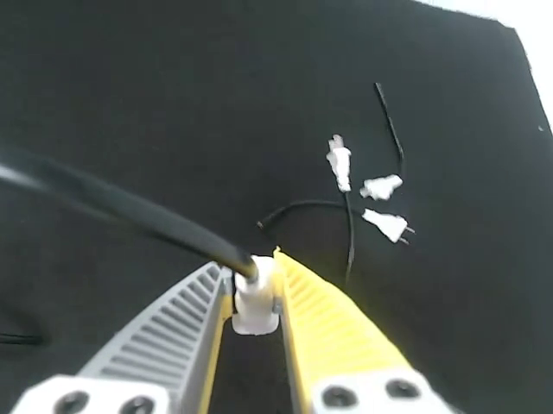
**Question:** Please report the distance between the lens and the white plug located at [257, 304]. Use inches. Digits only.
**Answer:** 4.8

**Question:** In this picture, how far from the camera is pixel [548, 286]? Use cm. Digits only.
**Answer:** 48.2

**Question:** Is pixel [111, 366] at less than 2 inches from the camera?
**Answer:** No

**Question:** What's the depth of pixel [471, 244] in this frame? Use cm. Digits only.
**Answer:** 44.7

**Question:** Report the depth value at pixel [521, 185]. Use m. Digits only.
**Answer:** 0.521

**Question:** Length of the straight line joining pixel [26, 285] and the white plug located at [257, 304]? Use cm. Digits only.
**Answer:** 20.7

